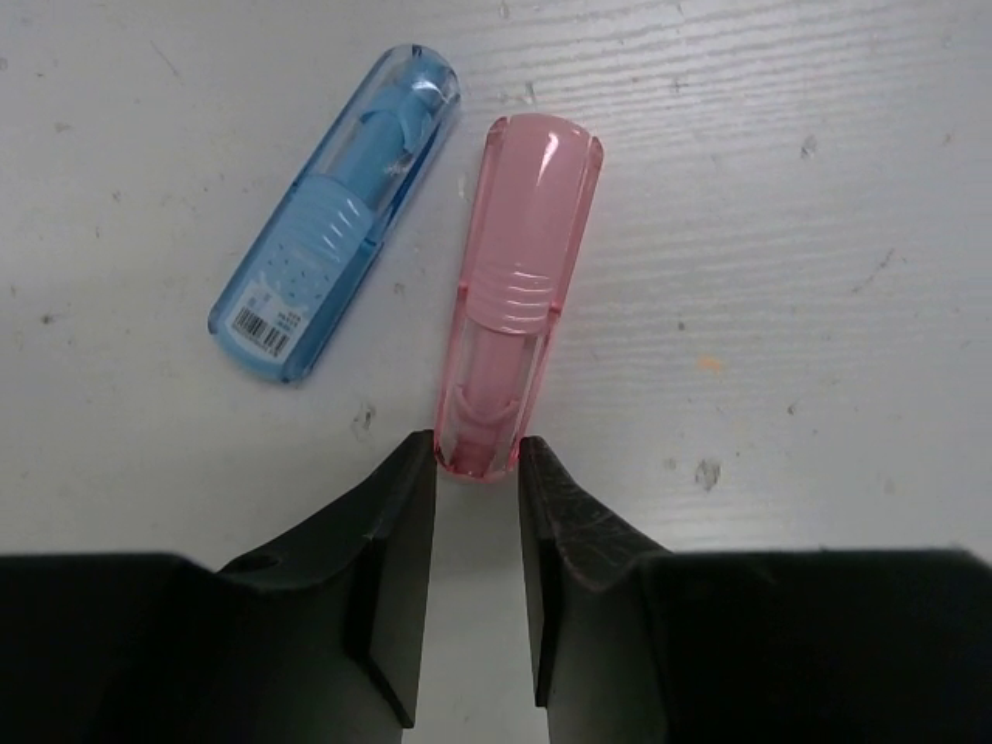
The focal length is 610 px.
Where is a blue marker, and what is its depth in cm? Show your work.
Position in the image: (335, 217)
Edges: (244, 366), (441, 58)
Apparent span = sqrt((441 - 244)^2 + (366 - 58)^2) = 366 px
True span: about 8.5 cm
Depth = focal length * true span / apparent span = 610 * 8.5 / 366 = 14.2 cm
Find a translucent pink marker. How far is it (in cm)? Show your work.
Position in the image: (512, 295)
Edges: (478, 479), (551, 117)
Apparent span = sqrt((551 - 478)^2 + (479 - 117)^2) = 369 px
True span: about 8.4 cm
Depth = focal length * true span / apparent span = 610 * 8.4 / 369 = 13.9 cm
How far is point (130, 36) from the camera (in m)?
0.15
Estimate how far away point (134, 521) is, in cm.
16.4
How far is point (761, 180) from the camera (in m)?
0.14
